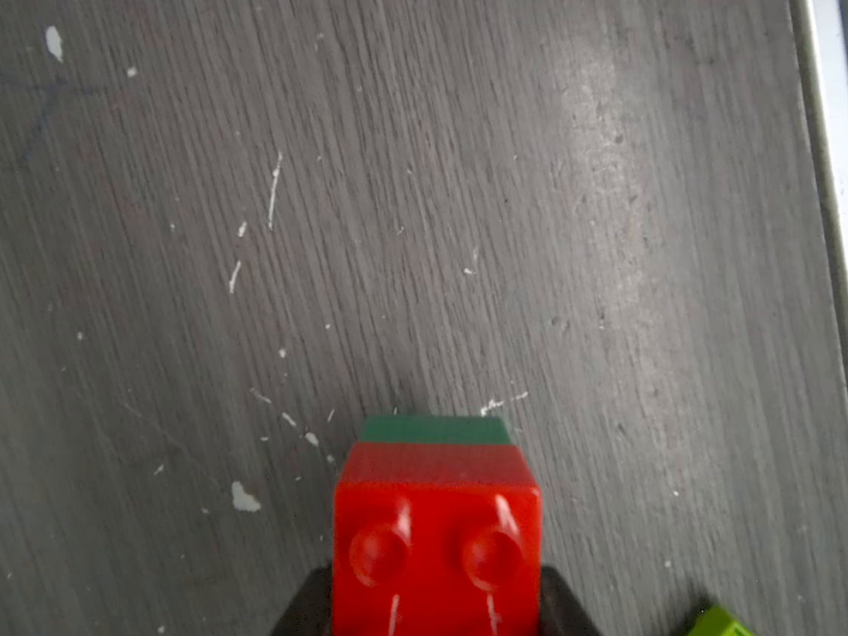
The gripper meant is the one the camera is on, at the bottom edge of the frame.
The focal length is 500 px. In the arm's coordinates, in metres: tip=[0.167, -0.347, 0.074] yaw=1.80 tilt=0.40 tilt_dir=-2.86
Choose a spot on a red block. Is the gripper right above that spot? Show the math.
Red block: pixel (435, 583)
Spot straight below the gripper: (424, 598)
Error right in the image: about 0.002 m
Error up in the image: about 0.017 m
Image right, in the arm's axes = (cos(yaw), sin(yaw)) = (cos(1.80), sin(1.80)) = (-0.227, 0.974)
Image up, in the arm's axes = (-sin(yaw), cos(yaw)) = (-0.974, -0.227)
Move = error right * image right + error up * image up = 0.002 * (-0.227, 0.974) + 0.017 * (-0.974, -0.227) = (-0.017, -0.002) m
New position = tip + move = (0.167, -0.347) + (-0.017, -0.002) = (0.150, -0.349) m
Length of the move = sqrt((-0.017)^2 + (-0.002)^2) = 0.017 m
Lined up (within 0.02 m)? 0.017 < 0.02, so yes
